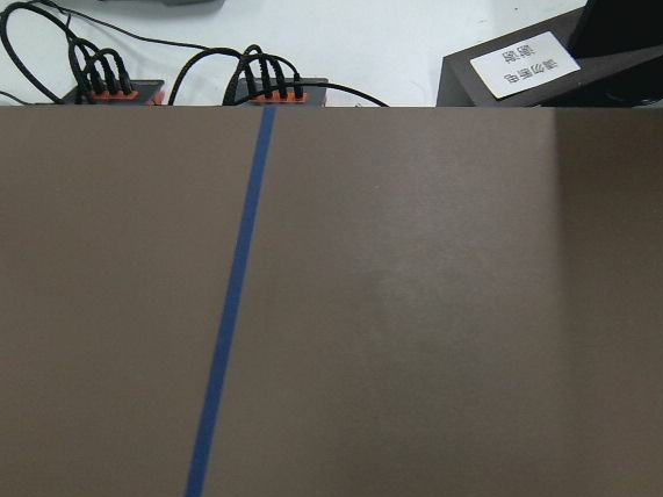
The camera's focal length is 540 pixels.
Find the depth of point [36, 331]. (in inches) Point [36, 331] sits about 14.1 in away.
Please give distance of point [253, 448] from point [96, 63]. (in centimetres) Best guess: 42.9 cm.
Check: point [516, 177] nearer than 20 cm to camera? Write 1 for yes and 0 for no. 0
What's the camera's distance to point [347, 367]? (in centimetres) 33.0 cm, roughly.
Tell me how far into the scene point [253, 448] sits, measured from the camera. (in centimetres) Roughly 31.4 cm.
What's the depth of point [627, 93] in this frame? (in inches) Around 18.5 in.
